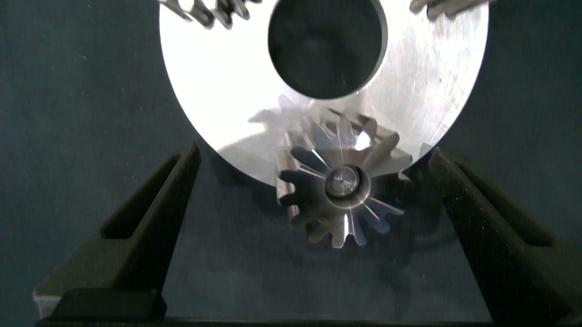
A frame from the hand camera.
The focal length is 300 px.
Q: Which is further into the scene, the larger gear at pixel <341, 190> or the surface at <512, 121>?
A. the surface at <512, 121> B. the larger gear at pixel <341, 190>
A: A
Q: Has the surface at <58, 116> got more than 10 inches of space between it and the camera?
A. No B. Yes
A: A
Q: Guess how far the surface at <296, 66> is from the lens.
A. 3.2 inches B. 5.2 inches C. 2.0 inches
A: B
